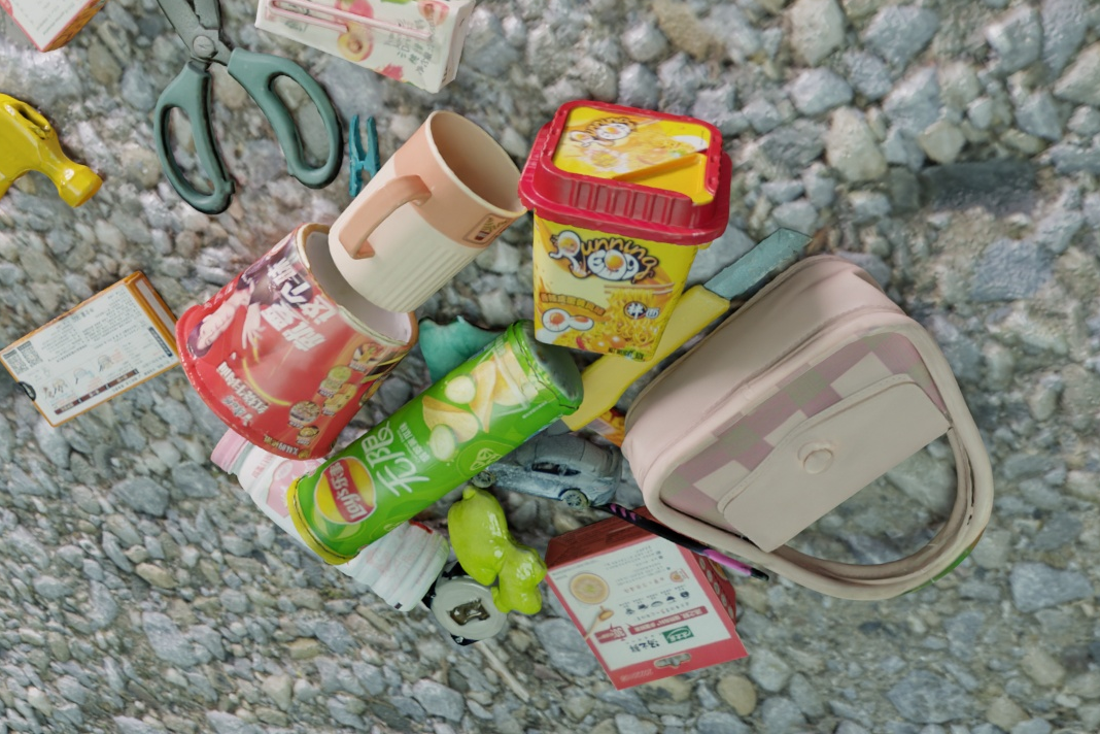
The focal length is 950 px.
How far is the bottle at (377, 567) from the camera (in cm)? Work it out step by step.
Opposite edges: (220, 438), (433, 584)
Physical size across the line of sight ≈ 20.4 cm
Apparent size = √((433 − 220)² + (584 − 438)²) = 258 px
Distance = focal length × physical size / apparent size = 950 × 20.4 / 258 = 75.1 cm
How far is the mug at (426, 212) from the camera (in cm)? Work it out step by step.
Opposite edges: (351, 289), (498, 143)
Physical size across the line of sight ≈ 12.8 cm
Apparent size = √((498 − 351)² + (289 − 143)²) = 207 px
Distance = focal length × physical size / apparent size = 950 × 12.8 / 207 = 58.7 cm
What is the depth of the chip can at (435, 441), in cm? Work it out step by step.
Opposite edges: (299, 530), (569, 351)
Physical size across the line of sight ≈ 22.1 cm
Apparent size = √((569 − 299)² + (530 − 351)²) = 324 px
Distance = focal length × physical size / apparent size = 950 × 22.1 / 324 = 64.8 cm
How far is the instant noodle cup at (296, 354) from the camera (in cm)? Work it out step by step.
Opposite edges: (184, 372), (328, 227)
Physical size across the line of sight ≈ 13.7 cm
Apparent size = √((328 − 184)² + (372 − 227)²) = 204 px
Distance = focal length × physical size / apparent size = 950 × 13.7 / 204 = 63.8 cm
